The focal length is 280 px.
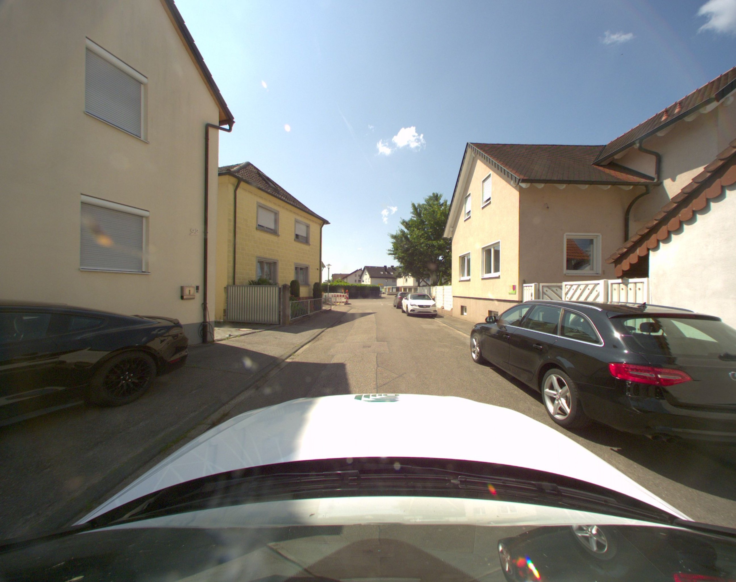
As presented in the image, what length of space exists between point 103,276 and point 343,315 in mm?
12869

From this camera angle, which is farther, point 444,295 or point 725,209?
point 444,295

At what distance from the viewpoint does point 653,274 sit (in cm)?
439

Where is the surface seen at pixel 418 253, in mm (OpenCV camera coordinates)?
(4171, -3237, 25277)

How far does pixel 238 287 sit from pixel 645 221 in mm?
12965

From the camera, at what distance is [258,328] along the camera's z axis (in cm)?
1039

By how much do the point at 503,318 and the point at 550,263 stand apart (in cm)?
583

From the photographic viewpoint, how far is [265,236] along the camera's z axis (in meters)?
15.2

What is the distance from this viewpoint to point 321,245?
21.1 metres

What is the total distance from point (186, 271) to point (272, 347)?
114 inches

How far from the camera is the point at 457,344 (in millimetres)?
8029

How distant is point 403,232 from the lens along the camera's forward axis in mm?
25054

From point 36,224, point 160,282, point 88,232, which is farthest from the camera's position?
point 160,282

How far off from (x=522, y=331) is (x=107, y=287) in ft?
25.3

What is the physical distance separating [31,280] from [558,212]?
1319 centimetres

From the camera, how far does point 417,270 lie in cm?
2818

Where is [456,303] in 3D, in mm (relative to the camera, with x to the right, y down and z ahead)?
(4890, 798, 16151)

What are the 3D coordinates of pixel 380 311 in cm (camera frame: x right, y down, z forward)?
(56, 158, 2023)

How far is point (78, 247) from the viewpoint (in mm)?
5056

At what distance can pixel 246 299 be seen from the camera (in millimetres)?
11623

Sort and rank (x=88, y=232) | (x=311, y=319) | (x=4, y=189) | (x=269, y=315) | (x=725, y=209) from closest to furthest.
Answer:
(x=725, y=209) < (x=4, y=189) < (x=88, y=232) < (x=269, y=315) < (x=311, y=319)

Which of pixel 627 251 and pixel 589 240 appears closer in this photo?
pixel 627 251

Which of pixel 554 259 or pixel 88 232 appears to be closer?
pixel 88 232
